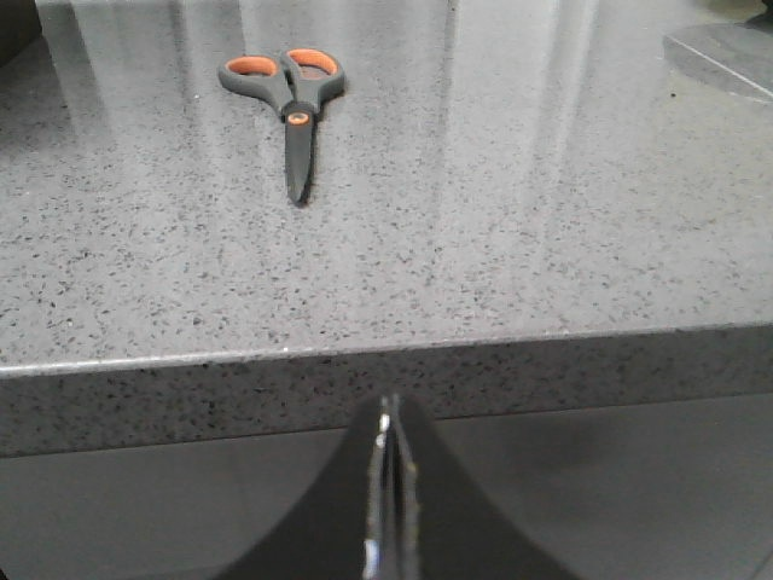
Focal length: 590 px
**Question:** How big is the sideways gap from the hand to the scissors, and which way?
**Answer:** Just about 5.3 cm left.

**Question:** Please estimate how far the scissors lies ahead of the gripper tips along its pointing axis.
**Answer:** 28.5 cm ahead.

